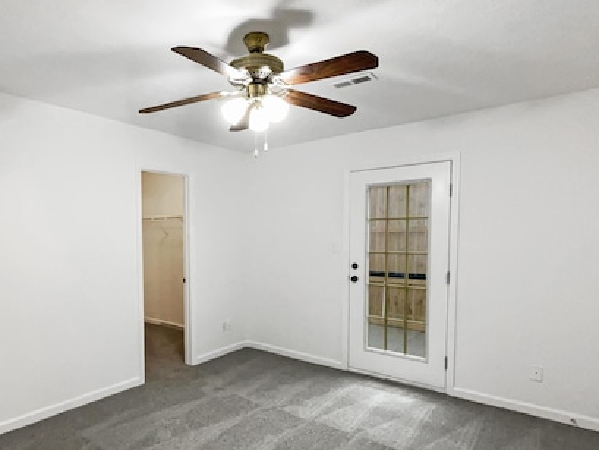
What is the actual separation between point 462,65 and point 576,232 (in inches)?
60.5

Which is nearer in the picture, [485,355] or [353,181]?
[485,355]

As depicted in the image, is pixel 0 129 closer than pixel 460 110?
Yes

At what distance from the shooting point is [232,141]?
427 cm

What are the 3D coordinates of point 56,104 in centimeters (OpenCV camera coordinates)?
(-186, -92, 289)

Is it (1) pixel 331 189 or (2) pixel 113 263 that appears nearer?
(2) pixel 113 263

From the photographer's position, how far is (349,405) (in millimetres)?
3338

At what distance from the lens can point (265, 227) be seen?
186 inches

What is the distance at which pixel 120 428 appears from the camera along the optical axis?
2661mm

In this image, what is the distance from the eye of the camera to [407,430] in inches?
117

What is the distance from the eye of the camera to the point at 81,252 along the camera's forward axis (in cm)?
307

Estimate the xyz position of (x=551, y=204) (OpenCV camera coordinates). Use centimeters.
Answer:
(180, -13, 334)

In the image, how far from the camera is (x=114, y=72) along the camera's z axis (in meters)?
2.38

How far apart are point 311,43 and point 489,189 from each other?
2.10 meters

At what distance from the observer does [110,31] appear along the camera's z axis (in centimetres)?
192

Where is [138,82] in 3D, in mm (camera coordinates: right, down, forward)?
(-1059, -922, 2560)

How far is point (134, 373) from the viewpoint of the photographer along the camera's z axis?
11.3 feet

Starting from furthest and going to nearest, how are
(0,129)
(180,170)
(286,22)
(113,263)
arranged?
(180,170) → (113,263) → (0,129) → (286,22)

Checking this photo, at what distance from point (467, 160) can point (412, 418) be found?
2.12 meters

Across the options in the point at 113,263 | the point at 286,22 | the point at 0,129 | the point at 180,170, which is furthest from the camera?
the point at 180,170

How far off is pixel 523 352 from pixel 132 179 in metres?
3.51

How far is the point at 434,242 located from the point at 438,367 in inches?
43.1

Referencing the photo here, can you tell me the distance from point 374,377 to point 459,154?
2.17 meters
